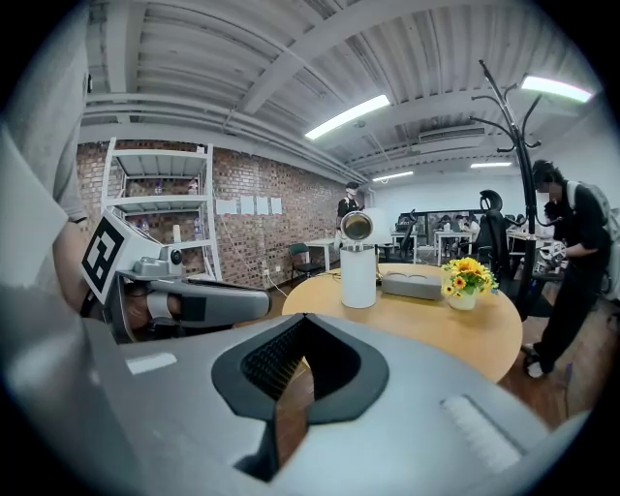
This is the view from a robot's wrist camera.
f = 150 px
### If I'm looking through this camera, how far away is the teapot at pixel <357, 266>?
A. 27.4 cm
B. 15.2 cm
C. 49.6 cm
C

### If you measured straight from point <410, 139> to the teapot at pixel <357, 266> with a ruler, what would you get?
A. 833.9 cm
B. 382.1 cm
C. 564.4 cm
B

### Would point <410, 139> be farther from the viewpoint than point <201, 306>?
A. Yes
B. No
A

### What's the camera depth reading for point <409, 301>?
A. 33.5 cm
B. 48.6 cm
B

### Is point <435, 283> in excess of 100 cm from the lens?
A. No
B. Yes
A

### I want to know how far point <325, 201> is from the camera.
A. 192.2 cm
B. 100.8 cm
C. 699.3 cm
D. 366.6 cm
D

### Which lies at the greater depth: point <176, 242> or point <435, 169>?
A. point <176, 242>
B. point <435, 169>
B

### Length of the straight line joining point <176, 242> and point <409, 301>?
A. 394.1 cm
B. 834.6 cm
C. 87.9 cm
D. 186.1 cm
D

